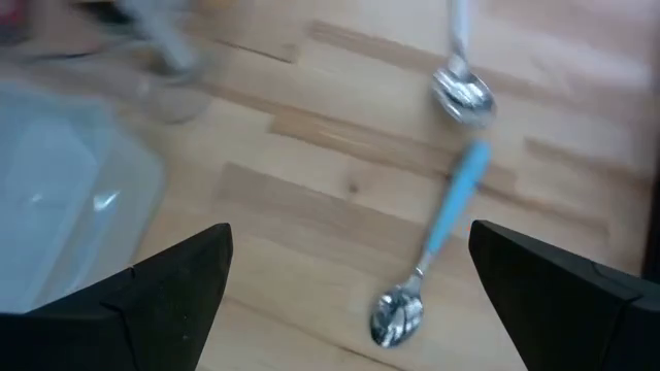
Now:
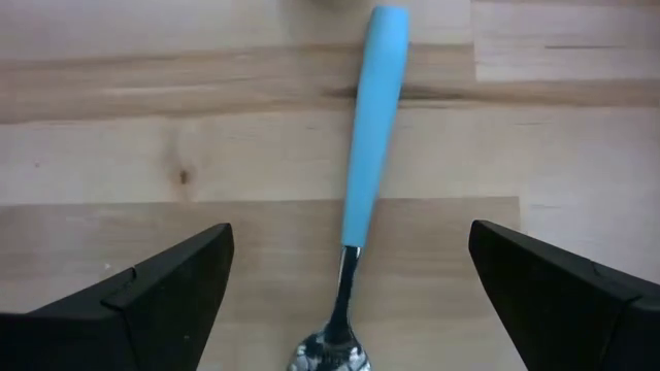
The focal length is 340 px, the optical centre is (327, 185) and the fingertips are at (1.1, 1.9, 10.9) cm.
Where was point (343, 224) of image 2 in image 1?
[429, 240]
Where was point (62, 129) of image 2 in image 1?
[299, 144]
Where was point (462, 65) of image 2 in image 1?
[508, 180]
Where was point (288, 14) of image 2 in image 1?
[427, 127]
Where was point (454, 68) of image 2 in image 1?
[503, 180]
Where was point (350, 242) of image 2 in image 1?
[431, 250]
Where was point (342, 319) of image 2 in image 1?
[412, 286]
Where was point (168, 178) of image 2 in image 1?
[345, 187]
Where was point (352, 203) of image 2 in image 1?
[437, 231]
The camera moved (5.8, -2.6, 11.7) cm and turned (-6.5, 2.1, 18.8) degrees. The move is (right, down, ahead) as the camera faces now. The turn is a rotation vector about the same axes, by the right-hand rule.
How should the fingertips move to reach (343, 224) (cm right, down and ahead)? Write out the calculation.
Same point in image 1: (429, 240)
Lens distortion: small
Corrected for the turn = (429, 240) rotated by (6.5, -2.1, -18.8) degrees = (421, 168)
Parallax in x = 421 - 343 = 78 px
Pixels from centre = 421 - 327 = 94 px
Depth = (focal length * move right - pixels from centre * move ahead) / parallax = (340 * 5.8 - 94 * 11.7) / 78 = (1972 - 1099.8) / 78 = 872.2 / 78 = 11.2 cm
Right of the camera = (x - centre x) * depth / focal length = (343 - 327) * 11.2 / 340 = 0.5 cm
Down from the camera = (y - centre y) * depth / focal length = (224 - 185) * 11.2 / 340 = 1.3 cm
From the fingertips = (right, down, depth) - fingertips = (0.5, 1.3, 11.2) - (1.1, 1.9, 10.9) = (-0.6, -0.6, 0.3) cm
If I closed now, would that point be between the fingertips? yes
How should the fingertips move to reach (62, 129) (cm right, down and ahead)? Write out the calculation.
Same point in image 1: (299, 144)
Lens distortion: small
Corrected for the turn = (299, 144) rotated by (6.5, -2.1, -18.8) degrees = (268, 118)
Parallax in x = 268 - 62 = 206 px
Pixels from centre = 268 - 327 = -59 px
Depth = (focal length * move right - pixels from centre * move ahead) / parallax = (340 * 5.8 - (-59) * 11.7) / 206 = (1972 - (-690.3)) / 206 = 2662.3 / 206 = 12.9 cm
Right of the camera: about -10.2 cm
Down from the camera: about -2.2 cm
From the fingertips = (right, down, depth) - fingertips = (-10.2, -2.2, 12.9) - (1.1, 1.9, 10.9) = (-11.3, -4.1, 2.0) cm
If I closed now, would that point be between the fingertips? no
